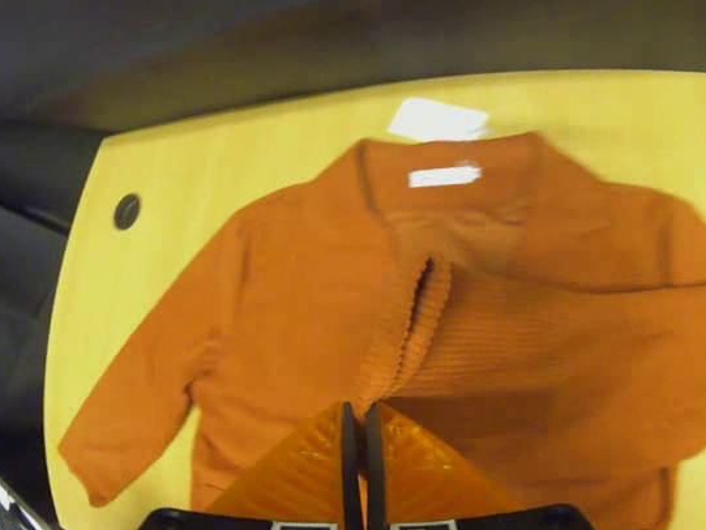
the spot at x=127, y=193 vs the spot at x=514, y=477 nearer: spot at x=514, y=477
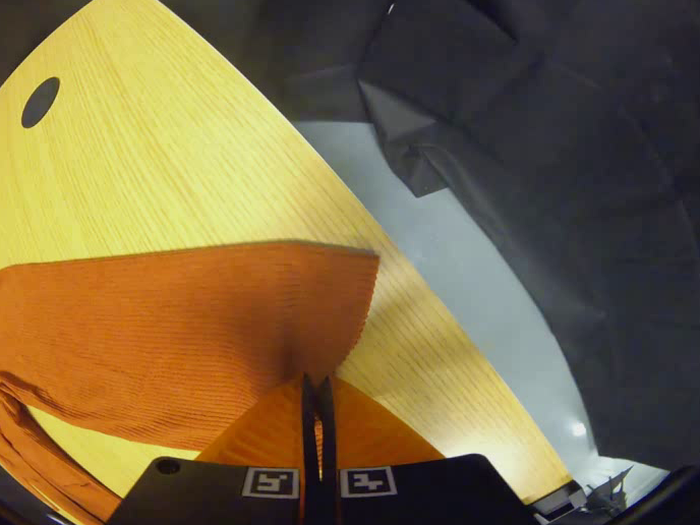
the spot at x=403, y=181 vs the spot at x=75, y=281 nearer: spot at x=75, y=281
